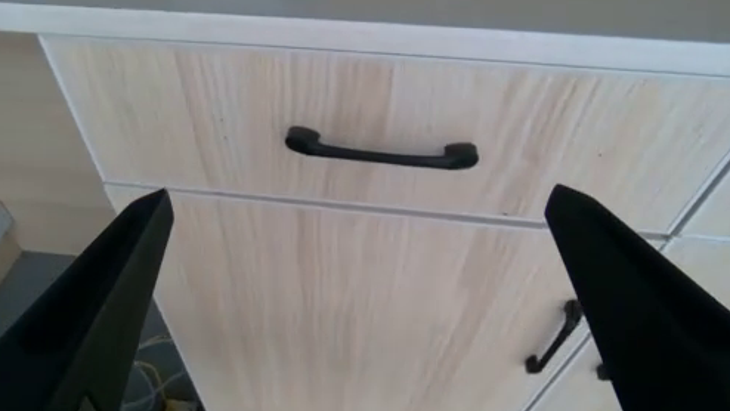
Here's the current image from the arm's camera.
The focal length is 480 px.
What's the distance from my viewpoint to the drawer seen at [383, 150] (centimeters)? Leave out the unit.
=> 36
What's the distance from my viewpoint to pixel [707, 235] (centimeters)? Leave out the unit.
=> 44
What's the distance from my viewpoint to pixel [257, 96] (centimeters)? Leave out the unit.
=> 33
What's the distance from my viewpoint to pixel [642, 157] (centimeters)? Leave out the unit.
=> 37
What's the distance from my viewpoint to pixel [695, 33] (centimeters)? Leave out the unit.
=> 31
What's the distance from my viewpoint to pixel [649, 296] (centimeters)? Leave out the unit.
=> 9
